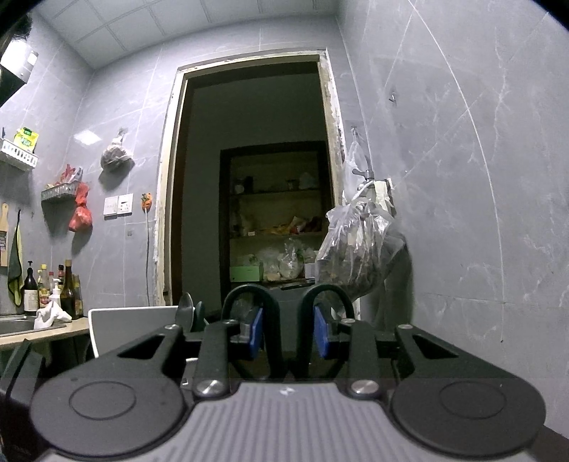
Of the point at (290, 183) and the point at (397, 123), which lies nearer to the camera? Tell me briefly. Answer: I'd say the point at (397, 123).
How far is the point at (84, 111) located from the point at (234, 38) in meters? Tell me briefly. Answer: roughly 1.064 meters
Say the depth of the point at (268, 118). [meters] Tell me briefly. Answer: The depth is 2.383 meters.
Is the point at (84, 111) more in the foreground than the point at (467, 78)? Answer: no
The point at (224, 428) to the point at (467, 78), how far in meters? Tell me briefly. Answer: Somewhere around 0.526 meters.
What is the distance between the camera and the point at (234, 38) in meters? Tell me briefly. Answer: That's 1.130 meters.
